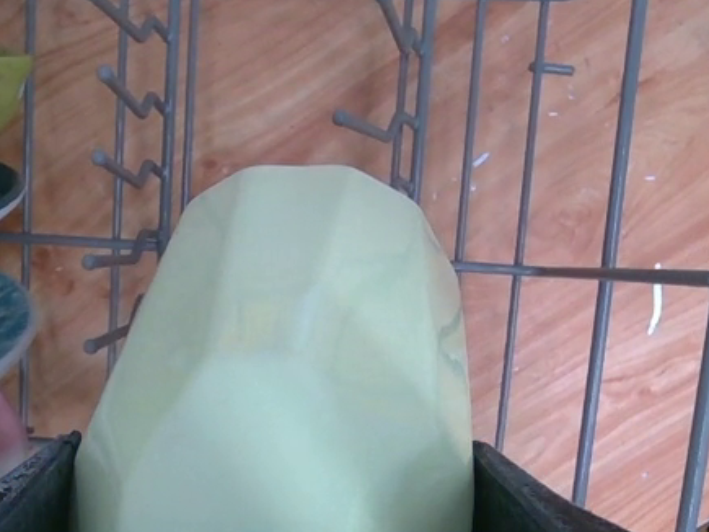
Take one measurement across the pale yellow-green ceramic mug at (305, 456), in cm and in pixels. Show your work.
True size ≈ 6.7 cm
Edge pixels: (81, 443), (470, 466)
Size in the image = √((470 - 81)² + (466 - 443)²) = 390 px
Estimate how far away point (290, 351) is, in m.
0.11
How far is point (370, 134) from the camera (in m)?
0.32
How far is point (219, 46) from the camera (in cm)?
32.2
